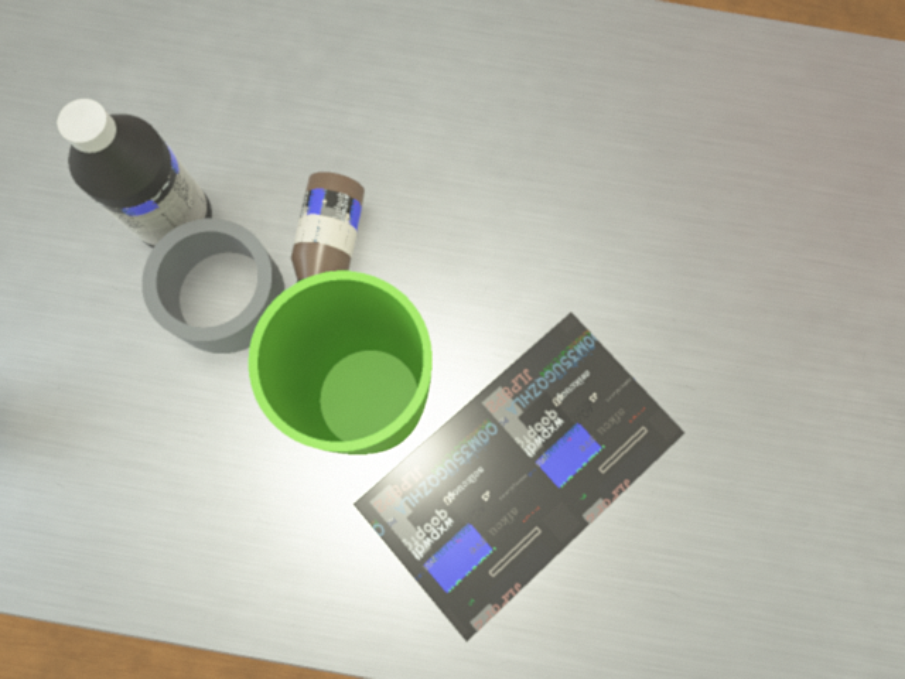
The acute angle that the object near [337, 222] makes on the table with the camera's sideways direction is 81 degrees.
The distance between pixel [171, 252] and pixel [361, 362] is 17 cm.
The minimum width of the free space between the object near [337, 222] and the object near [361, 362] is 3 cm.
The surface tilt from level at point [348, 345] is 86 degrees.
